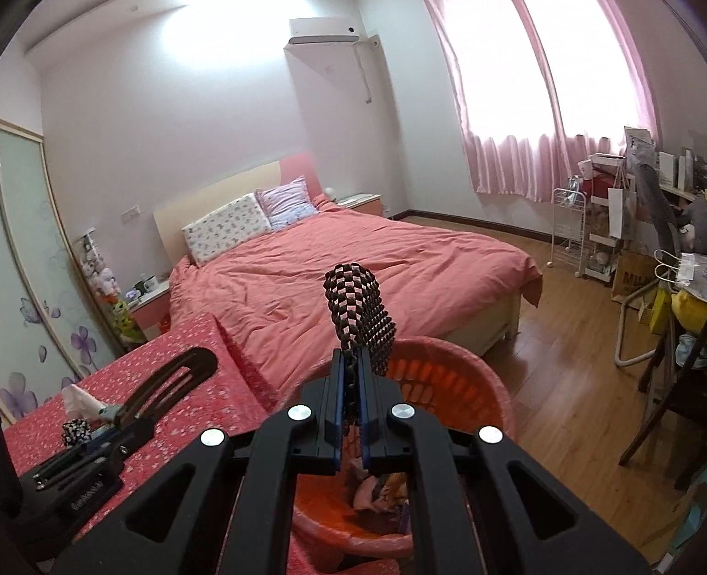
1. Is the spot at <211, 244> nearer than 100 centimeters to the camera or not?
no
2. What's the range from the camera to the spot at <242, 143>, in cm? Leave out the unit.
207.5
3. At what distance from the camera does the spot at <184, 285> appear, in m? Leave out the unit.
1.563
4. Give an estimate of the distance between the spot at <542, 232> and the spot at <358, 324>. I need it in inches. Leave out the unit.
96.5
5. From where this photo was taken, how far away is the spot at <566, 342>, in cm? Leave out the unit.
105.2
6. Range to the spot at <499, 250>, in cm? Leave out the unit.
102.4
